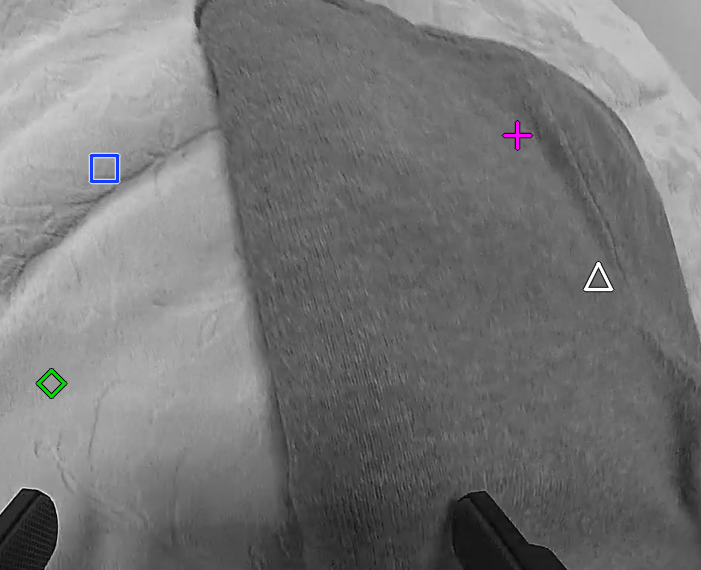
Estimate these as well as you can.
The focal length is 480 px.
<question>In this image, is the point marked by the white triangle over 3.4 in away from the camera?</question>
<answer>Yes</answer>
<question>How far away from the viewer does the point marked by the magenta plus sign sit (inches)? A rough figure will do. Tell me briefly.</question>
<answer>Around 8 in.</answer>
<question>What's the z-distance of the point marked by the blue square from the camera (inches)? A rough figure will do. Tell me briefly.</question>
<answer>Estimated at 6 in.</answer>
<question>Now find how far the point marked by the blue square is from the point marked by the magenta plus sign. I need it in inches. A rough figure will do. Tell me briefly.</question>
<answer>Looks like 7 in.</answer>
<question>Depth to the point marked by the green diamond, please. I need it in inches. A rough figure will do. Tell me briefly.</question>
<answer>Somewhere near 5 in.</answer>
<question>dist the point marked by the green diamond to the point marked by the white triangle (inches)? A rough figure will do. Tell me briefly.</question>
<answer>Best guess: 8 in.</answer>
